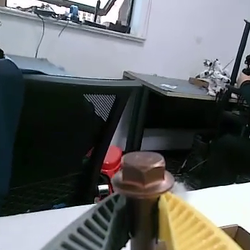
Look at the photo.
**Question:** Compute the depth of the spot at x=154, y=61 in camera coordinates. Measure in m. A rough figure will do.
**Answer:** Depth: 1.9 m.

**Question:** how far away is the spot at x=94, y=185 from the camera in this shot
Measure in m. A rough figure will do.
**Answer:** 0.6 m or so.

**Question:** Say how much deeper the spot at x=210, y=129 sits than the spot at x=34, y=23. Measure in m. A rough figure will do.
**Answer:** Roughly 0.6 m.

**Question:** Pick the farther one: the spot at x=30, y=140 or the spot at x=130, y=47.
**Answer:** The spot at x=130, y=47.

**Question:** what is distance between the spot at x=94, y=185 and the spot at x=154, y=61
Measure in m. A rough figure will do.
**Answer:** 1.4 m

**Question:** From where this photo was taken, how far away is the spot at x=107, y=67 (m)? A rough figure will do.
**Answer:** That's 1.8 m.

